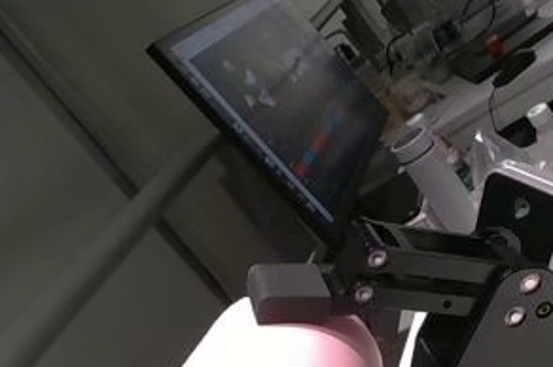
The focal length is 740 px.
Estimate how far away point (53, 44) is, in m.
1.405
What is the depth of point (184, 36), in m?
1.080
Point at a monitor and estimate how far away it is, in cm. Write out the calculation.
Location: (283, 114)
Edges: (207, 14), (361, 178)
Span in the image = sqrt((361 - 207)**2 + (178 - 14)**2) = 225 px
Actual span ~ 37.5 cm
Depth = focal length * actual span / span in the image = 740 * 37.5 / 225 = 123.3 cm
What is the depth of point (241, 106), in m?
1.079
